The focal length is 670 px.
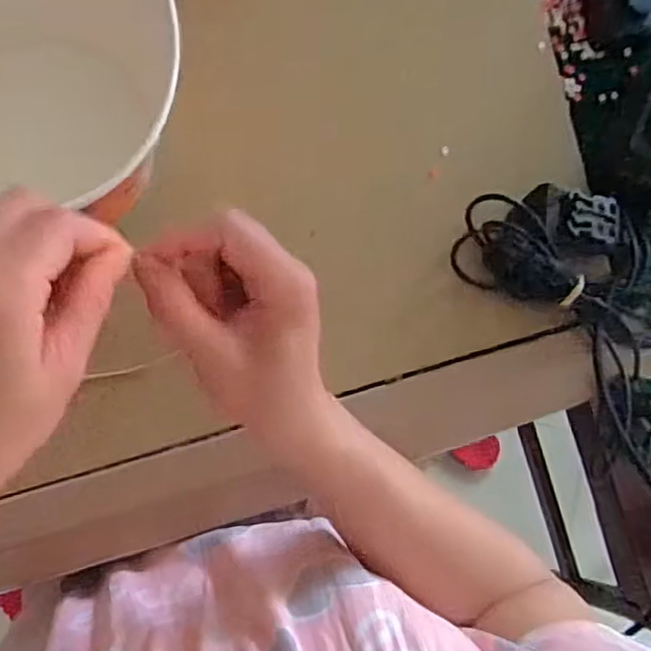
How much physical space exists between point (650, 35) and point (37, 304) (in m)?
0.482

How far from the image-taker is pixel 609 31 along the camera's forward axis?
0.528m

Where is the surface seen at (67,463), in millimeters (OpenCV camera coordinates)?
(-171, 92, 418)

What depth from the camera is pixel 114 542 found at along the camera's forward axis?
1.418 ft

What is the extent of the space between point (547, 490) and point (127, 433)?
2.748 feet

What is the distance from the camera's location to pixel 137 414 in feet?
1.410

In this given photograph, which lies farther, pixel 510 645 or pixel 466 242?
pixel 466 242

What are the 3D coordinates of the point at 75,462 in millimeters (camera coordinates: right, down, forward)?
(-166, 92, 420)

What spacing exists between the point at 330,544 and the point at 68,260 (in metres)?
0.235

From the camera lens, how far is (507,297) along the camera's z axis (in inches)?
18.82

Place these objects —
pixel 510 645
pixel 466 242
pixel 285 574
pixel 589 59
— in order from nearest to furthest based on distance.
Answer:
pixel 510 645, pixel 285 574, pixel 466 242, pixel 589 59

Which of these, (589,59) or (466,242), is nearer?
(466,242)

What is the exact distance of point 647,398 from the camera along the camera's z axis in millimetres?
478

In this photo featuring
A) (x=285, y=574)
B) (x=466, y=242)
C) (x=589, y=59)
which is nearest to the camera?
(x=285, y=574)

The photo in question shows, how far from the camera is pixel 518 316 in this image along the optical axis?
477mm

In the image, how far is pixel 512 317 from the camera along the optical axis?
47.6cm

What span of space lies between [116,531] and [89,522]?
0.79 inches

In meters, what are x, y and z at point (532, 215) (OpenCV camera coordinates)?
(0.129, -0.065, 0.458)

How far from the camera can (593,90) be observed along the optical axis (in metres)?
0.539

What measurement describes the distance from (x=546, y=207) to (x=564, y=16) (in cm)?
15.8

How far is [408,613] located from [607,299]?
26.3 centimetres

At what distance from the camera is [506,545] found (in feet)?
1.260

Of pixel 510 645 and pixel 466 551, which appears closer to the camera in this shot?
pixel 510 645
